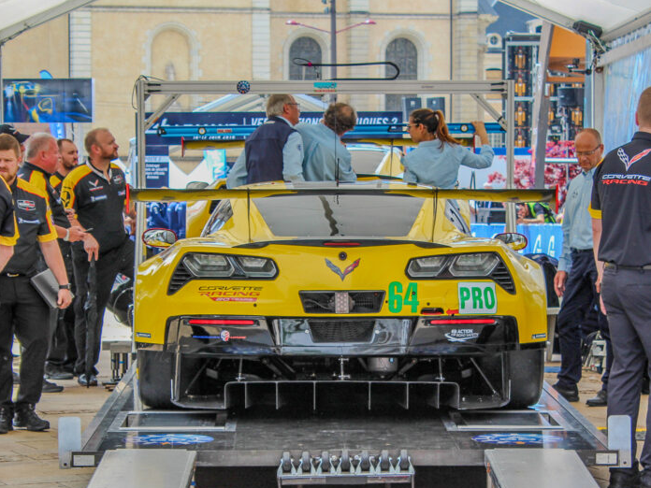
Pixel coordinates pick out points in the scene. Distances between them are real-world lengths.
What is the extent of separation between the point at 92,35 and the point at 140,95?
5749cm

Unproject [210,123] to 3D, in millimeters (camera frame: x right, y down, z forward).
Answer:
(-2390, -2508, 22811)

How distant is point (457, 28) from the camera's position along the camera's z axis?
228 feet

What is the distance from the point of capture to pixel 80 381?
332 inches

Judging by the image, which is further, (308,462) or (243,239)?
(243,239)

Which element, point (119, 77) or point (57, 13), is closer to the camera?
point (57, 13)

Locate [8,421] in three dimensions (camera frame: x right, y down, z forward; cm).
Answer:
(-187, 105, 648)

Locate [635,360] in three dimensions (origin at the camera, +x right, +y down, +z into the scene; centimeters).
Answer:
(143, 54, 500)

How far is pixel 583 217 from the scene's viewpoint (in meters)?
7.55

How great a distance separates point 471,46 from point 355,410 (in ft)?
217

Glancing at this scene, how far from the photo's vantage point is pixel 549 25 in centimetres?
1442

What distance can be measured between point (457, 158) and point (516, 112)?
1873cm

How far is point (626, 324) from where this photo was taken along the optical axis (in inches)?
196

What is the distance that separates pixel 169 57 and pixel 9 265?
196 feet

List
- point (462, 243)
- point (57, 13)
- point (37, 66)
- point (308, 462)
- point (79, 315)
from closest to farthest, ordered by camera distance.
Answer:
point (308, 462) < point (462, 243) < point (79, 315) < point (57, 13) < point (37, 66)

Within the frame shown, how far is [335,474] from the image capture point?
4.28 meters

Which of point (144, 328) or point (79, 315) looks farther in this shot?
point (79, 315)

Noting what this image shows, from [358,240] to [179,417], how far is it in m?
1.19

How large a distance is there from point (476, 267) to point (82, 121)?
592 inches

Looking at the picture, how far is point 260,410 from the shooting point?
5364 millimetres

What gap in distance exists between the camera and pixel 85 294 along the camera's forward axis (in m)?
8.52

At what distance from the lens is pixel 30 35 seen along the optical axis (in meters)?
56.2

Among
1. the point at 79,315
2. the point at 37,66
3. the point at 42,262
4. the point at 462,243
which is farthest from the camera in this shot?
the point at 37,66
